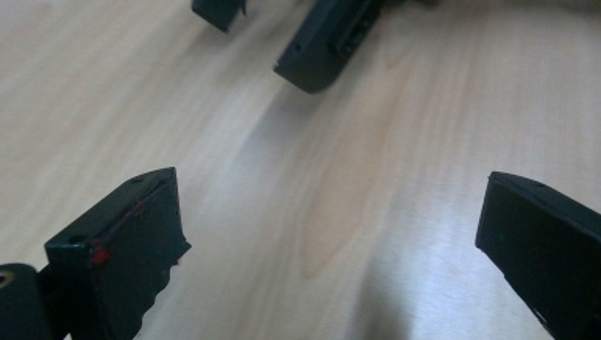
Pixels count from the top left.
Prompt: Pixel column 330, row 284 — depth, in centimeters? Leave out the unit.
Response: 13.1

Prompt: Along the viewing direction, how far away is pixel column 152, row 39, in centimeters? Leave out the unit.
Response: 20.5

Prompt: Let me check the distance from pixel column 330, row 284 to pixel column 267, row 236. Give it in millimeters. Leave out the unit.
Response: 32

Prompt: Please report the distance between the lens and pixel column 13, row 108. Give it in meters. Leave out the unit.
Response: 0.175

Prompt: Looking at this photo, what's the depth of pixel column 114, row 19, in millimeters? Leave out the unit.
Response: 215

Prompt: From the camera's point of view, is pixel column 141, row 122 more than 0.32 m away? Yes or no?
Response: No

